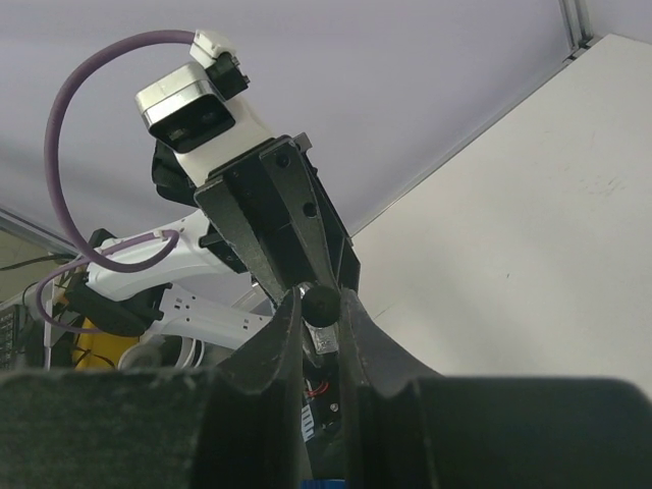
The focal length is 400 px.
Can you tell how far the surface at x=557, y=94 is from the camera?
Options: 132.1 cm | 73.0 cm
73.0 cm

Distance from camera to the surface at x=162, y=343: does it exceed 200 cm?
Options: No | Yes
No

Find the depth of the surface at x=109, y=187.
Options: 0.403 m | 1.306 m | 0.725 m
0.725 m

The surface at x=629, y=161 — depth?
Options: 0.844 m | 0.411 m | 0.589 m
0.589 m

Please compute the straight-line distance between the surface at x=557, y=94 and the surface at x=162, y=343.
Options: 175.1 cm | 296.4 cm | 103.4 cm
103.4 cm

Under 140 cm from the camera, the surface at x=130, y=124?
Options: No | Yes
Yes

